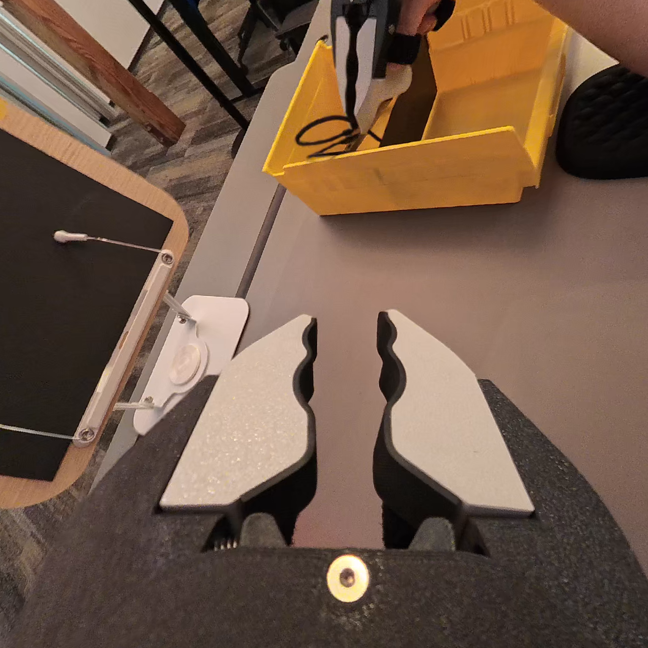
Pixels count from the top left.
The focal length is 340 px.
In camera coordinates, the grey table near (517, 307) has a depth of thirty centimetres.
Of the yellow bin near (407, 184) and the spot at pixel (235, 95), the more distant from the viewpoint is the spot at pixel (235, 95).
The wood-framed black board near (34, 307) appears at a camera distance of thirty-four centimetres.
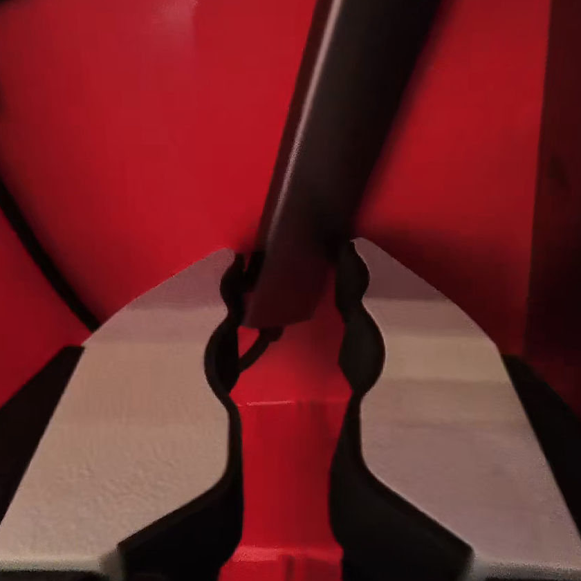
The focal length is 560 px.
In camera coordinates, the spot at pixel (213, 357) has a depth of nine centimetres.
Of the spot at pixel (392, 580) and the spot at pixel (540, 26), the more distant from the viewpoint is the spot at pixel (540, 26).
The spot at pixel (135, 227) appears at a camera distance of fifteen centimetres.
